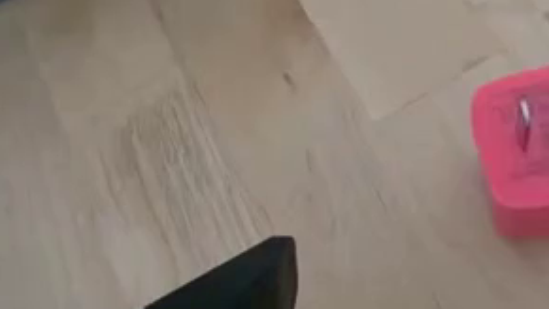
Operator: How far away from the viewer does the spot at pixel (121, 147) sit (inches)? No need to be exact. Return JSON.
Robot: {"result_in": 9}
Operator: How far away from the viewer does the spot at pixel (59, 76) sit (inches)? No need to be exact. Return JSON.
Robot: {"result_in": 9}
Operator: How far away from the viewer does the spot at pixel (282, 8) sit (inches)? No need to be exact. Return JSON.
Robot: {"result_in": 9}
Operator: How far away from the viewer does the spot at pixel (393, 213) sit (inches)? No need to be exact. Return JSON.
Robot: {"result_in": 7}
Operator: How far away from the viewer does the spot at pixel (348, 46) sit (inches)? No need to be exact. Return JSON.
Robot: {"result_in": 8}
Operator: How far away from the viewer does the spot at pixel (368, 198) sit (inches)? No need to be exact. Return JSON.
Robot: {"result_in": 7}
